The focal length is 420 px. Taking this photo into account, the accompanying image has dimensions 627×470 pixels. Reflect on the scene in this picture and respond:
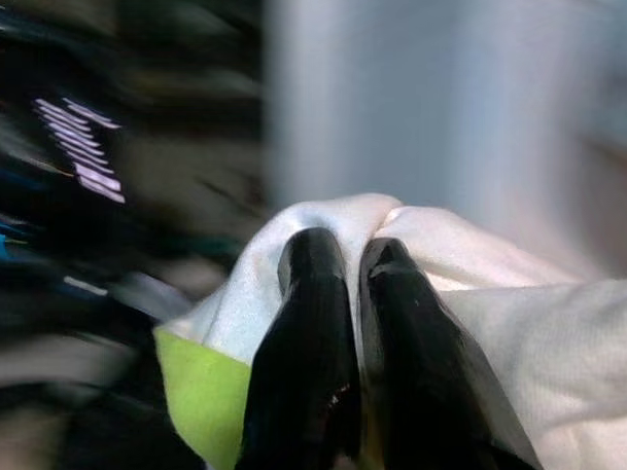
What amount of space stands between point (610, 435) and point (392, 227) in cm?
6.0

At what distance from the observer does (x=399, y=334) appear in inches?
2.61

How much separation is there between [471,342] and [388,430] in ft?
0.063

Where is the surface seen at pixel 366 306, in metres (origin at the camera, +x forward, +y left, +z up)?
(0.081, -0.010, -0.014)

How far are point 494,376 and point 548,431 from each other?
0.016 m

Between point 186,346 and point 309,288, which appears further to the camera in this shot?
point 186,346

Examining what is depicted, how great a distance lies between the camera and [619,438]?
0.067 meters

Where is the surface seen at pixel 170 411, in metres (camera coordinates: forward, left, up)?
(0.091, 0.031, -0.038)

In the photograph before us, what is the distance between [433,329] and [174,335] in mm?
69

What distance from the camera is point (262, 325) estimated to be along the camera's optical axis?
0.313 ft

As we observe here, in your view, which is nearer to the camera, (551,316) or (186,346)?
(551,316)

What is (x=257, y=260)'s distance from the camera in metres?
0.110

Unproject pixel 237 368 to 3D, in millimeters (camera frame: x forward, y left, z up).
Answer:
(89, 16, -28)

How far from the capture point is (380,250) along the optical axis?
0.094 metres

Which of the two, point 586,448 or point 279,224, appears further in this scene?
point 279,224

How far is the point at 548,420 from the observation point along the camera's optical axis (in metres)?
0.066

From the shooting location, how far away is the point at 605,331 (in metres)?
0.063

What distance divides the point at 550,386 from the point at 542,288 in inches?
0.96

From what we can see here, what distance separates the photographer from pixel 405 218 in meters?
0.109

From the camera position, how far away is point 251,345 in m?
0.093
